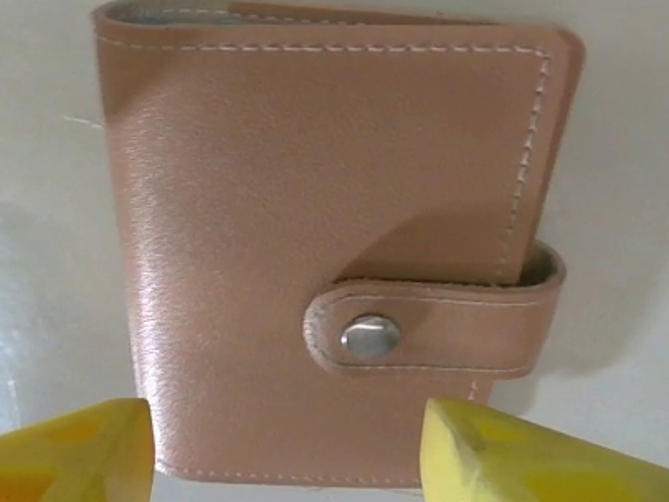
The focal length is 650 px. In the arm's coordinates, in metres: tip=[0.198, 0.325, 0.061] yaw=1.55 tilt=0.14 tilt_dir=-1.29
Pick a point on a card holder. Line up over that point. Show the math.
Card holder: at (332, 174)
Where the gripper would land: (308, 317)
Error right in the image ≈ 0.003 m
Error up in the image ≈ 0.028 m
Image right, in the arm's axes = (cos(yaw), sin(yaw)) = (cos(1.55), sin(1.55)) = (0.021, 1.000)
Image up, in the arm's axes = (-sin(yaw), cos(yaw)) = (-1.000, 0.021)
Move = error right · image right + error up · image up = 0.003 · (0.021, 1.000) + 0.028 · (-1.000, 0.021) = (-0.028, 0.004) m
Target = tip + move = (0.198, 0.325) + (-0.028, 0.004) = (0.170, 0.329) m
Distance to move = √((-0.028)² + 0.004²) = 0.028 m
Lined up before the move (within 0.02 m)? 0.028 ≥ 0.02, so no
